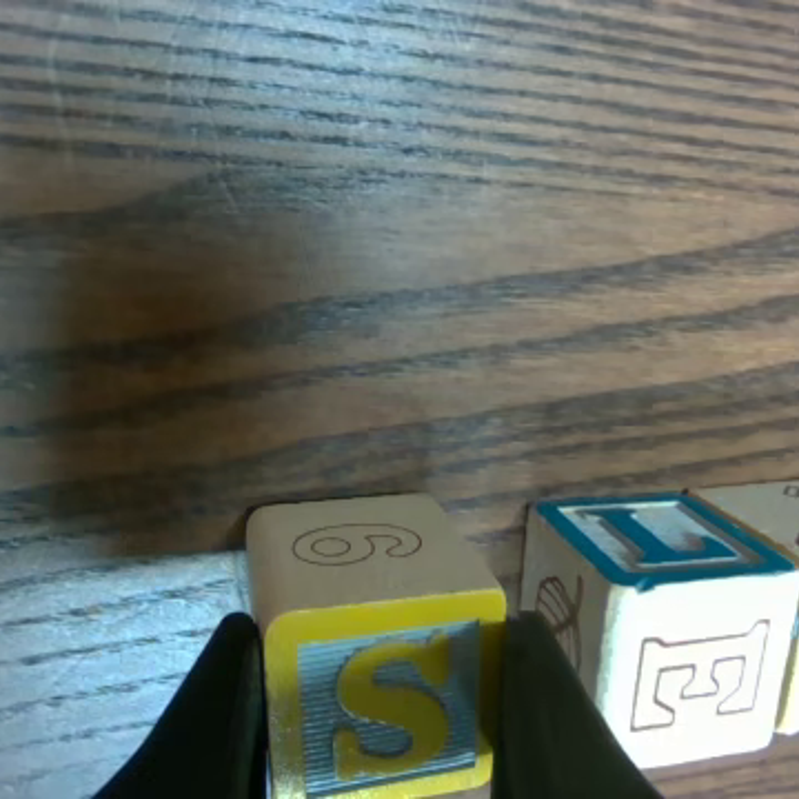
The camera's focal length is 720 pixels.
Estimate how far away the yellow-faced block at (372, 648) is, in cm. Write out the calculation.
True size ≈ 2.8 cm
Opposite edges: (265, 657), (497, 638)
Apparent size = √((497 − 265)² + (657 − 638)²) = 233 px
Distance = focal length × true size / apparent size = 720 × 2.8 / 233 = 8.7 cm
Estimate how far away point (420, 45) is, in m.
0.100
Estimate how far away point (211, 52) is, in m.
0.095
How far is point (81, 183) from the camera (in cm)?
9.5
